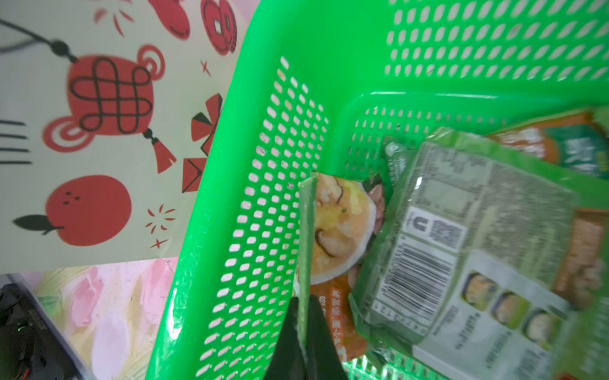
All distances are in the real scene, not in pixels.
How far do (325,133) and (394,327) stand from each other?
13.3 centimetres

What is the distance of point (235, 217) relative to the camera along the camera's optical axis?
113 millimetres

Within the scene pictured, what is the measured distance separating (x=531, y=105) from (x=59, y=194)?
276 millimetres

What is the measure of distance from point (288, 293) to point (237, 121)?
0.125 metres

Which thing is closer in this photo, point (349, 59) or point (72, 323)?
point (349, 59)

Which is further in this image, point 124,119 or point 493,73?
point 493,73

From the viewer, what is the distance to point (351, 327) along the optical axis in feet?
0.432

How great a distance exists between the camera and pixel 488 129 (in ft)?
0.494

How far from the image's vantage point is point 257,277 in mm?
136

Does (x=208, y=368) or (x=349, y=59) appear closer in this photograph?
(x=208, y=368)

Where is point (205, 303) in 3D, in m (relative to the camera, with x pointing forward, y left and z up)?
(0.106, 0.048, -0.055)

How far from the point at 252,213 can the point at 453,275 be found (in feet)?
0.384

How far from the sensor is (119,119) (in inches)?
4.26

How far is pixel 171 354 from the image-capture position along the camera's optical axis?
9.7cm

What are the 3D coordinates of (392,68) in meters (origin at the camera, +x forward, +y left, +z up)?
(0.160, -0.068, 0.082)

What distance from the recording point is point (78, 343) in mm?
257

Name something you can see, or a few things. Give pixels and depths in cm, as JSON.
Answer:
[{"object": "green basket", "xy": [263, 157], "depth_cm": 12.4}]

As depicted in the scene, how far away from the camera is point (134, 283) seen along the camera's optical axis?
244 millimetres
